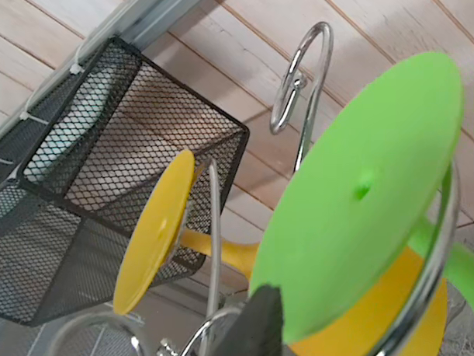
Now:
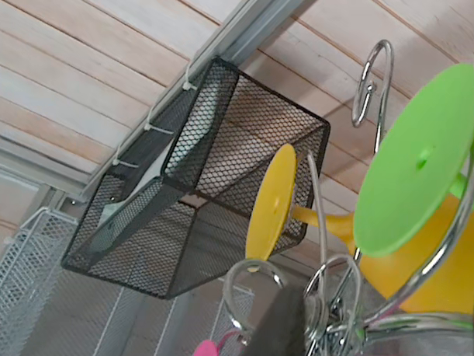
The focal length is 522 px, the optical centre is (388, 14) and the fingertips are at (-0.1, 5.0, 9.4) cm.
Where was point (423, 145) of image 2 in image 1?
[364, 166]
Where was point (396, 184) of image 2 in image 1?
[332, 217]
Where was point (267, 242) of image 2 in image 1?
[142, 276]
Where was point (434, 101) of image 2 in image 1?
[382, 103]
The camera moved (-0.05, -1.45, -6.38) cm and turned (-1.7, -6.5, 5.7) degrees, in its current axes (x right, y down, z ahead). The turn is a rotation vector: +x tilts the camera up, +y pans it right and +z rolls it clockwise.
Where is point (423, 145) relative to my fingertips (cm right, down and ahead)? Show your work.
Match in image 1: (364, 166)
Lens distortion: small
Corrected for the turn = (364, 166) rotated by (1.7, 6.5, -5.7) degrees = (438, 148)
Parallax in x = 438 − 423 = 15 px
Pixels from centre = 438 − 388 = 50 px
Depth = (focal length × move right − pixels from centre × move ahead) ÷ parallax = (522 × (-0.05) − 50 × (-6.38)) ÷ 15 = (-26.1 − (-319)) ÷ 15 = 292.9 ÷ 15 = 19.5 cm
Right of the camera ≈ 1.3 cm
Down from the camera ≈ 4.6 cm
Offset = (right, down, depth) − fingertips = (1.3, 4.6, 19.5) − (-0.1, 5.0, 9.4) = (1.4, -0.4, 10.1) cm
Would the fingertips close on that exact spot? no
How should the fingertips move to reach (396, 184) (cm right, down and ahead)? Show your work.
Match in image 1: (332, 217)
Lens distortion: small, but non-square pixels can throw off triangulation
Depth by eye ≈ 19.4 cm
Right of the camera ≈ 0.3 cm
Down from the camera ≈ 5.9 cm
Offset = (right, down, depth) − fingertips = (0.3, 5.9, 19.4) − (-0.1, 5.0, 9.4) = (0.4, 0.9, 10.0) cm
Would the fingertips close on that exact spot? no
